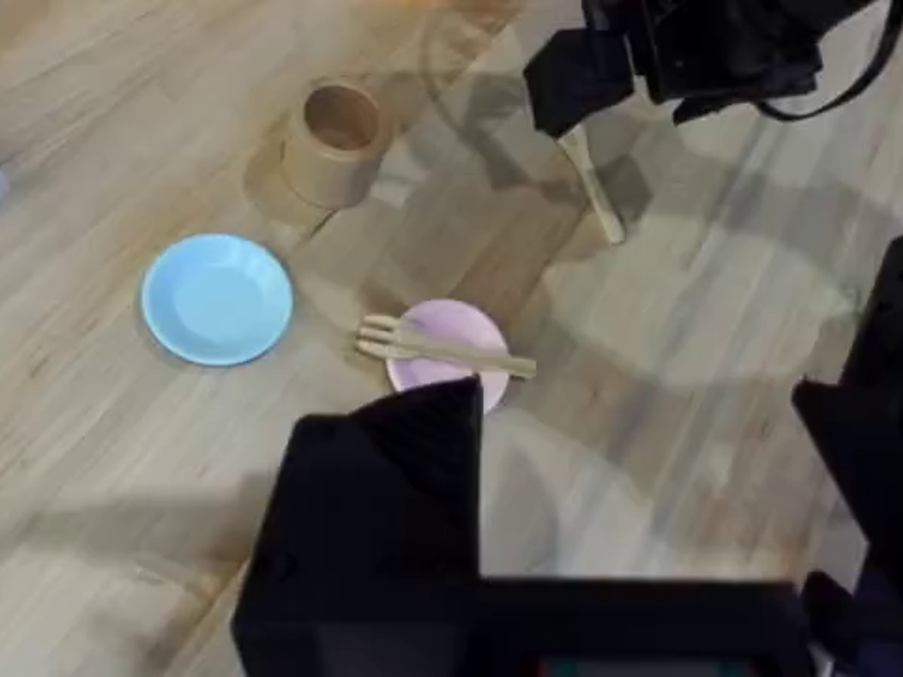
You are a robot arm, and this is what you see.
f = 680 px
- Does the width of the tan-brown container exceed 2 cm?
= yes
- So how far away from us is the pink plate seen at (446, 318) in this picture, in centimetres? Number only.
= 43.4
